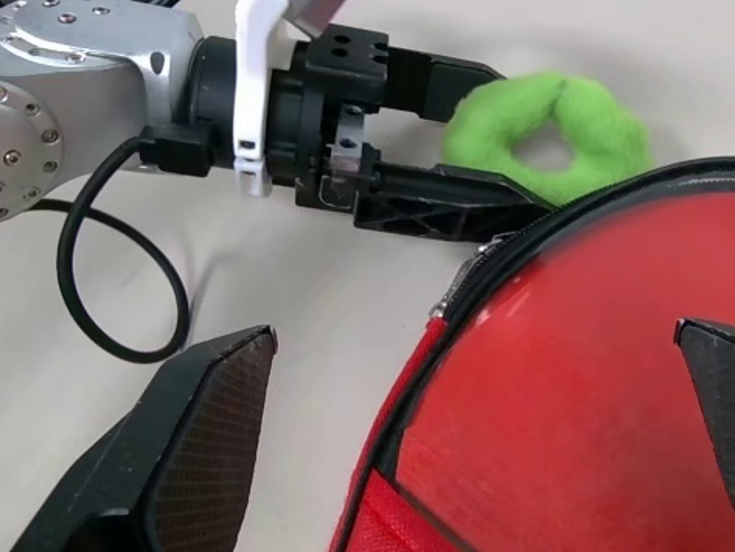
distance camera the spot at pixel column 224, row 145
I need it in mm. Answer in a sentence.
Its depth is about 221 millimetres.

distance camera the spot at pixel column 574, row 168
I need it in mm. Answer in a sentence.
Its depth is about 221 millimetres.

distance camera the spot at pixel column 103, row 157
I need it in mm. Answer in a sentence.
Its depth is about 224 millimetres.

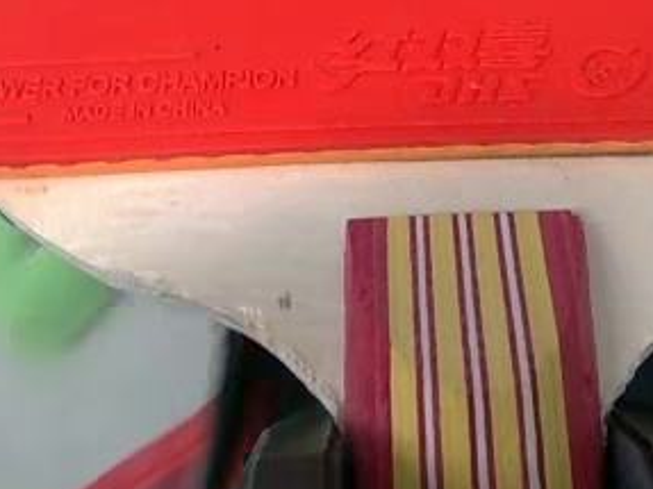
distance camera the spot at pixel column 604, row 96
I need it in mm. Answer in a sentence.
Its depth is about 101 millimetres.

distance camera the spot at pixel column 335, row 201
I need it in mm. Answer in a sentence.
Its depth is about 102 millimetres.

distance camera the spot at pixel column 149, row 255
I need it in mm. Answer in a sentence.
Its depth is about 104 millimetres.

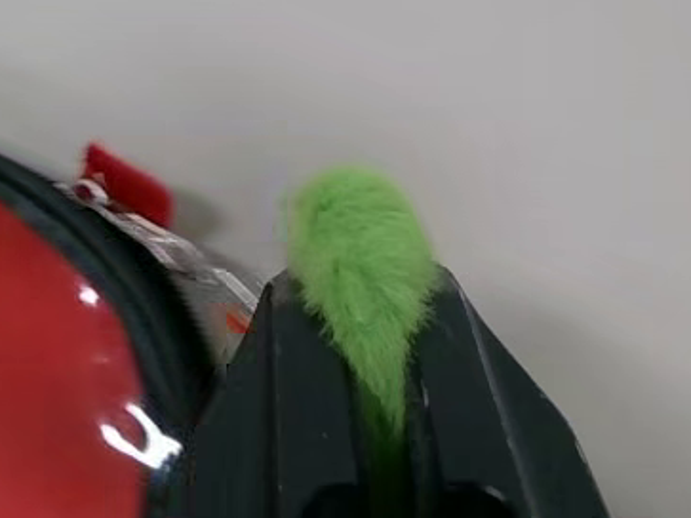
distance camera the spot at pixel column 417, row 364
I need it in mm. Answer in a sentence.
Its depth is about 70 millimetres.

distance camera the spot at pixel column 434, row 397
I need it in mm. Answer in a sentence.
Its depth is about 67 millimetres.

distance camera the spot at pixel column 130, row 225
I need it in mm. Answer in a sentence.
Its depth is about 150 millimetres.

